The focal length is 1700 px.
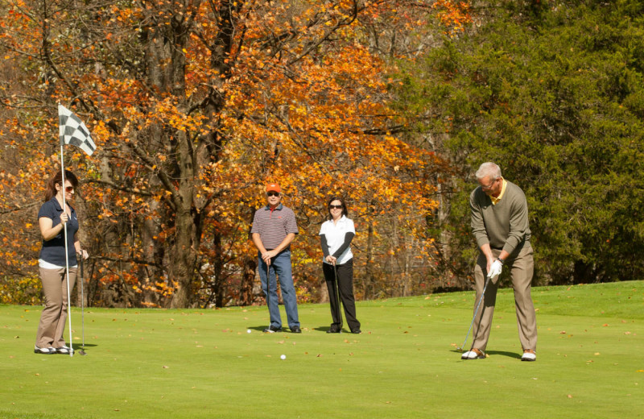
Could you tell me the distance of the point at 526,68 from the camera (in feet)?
167

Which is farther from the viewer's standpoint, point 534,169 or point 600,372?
point 534,169

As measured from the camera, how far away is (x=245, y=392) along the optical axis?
13.0m

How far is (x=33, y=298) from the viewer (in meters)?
75.6

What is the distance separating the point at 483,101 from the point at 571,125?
14.2ft

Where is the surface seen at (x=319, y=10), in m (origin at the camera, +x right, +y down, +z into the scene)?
(-0.08, -5.90, 50.47)

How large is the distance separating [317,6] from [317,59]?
3.14 meters

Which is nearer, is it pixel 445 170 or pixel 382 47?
pixel 445 170

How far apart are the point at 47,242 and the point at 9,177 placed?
96.2ft

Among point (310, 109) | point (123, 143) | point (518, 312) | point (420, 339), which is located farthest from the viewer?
point (310, 109)

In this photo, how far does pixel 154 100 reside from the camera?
44312 millimetres

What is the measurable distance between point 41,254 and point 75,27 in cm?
2933

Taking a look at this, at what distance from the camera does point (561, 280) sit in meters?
53.6

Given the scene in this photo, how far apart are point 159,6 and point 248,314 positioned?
15.5 metres

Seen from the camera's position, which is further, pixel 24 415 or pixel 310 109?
pixel 310 109

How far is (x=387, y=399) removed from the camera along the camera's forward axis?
12.5 metres

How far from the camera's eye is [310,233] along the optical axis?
179ft

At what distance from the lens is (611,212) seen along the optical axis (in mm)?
46812

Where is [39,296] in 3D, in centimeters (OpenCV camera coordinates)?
(-1171, 359, 7069)

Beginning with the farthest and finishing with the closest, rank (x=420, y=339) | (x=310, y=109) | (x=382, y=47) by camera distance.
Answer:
(x=382, y=47) → (x=310, y=109) → (x=420, y=339)

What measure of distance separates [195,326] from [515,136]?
2434 cm

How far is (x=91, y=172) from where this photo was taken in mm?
53875

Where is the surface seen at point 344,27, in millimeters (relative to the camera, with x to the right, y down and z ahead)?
(718, -5884, 55219)
